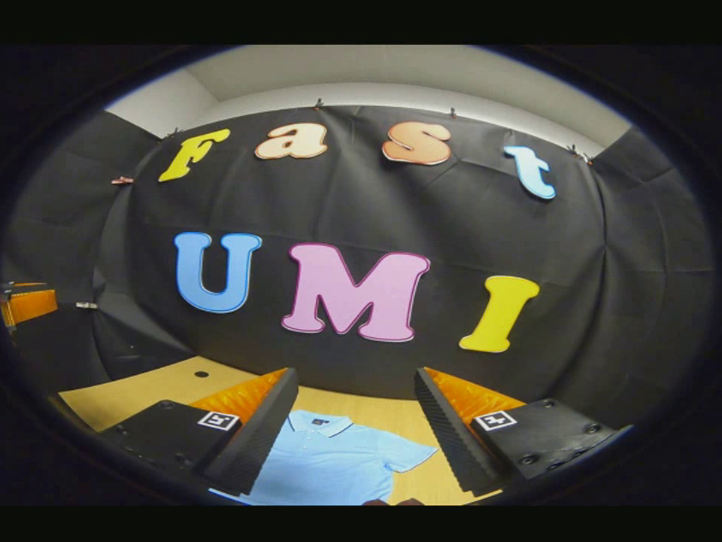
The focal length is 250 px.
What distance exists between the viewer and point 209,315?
68.0 cm

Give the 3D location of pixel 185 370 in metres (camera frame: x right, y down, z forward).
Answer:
(-0.691, 0.441, 0.685)

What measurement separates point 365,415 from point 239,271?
675mm

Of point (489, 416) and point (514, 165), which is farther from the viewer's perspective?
point (514, 165)

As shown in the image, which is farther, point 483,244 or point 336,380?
point 336,380

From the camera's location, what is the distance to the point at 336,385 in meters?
0.746

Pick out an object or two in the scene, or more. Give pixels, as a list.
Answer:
- light blue shirt (332, 463)
- bench (136, 391)

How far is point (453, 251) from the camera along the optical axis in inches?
24.55

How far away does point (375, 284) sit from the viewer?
2.125ft

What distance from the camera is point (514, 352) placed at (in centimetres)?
65.2

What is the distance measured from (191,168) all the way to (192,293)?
48.9 centimetres

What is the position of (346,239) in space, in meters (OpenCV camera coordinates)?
(-0.039, -0.095, 0.639)

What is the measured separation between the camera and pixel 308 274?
655mm

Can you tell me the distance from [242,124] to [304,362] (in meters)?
0.989

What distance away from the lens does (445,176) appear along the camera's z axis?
0.598m

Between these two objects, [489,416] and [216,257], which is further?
[216,257]

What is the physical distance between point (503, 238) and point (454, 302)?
0.258 m

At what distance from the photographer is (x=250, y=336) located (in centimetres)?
70.1
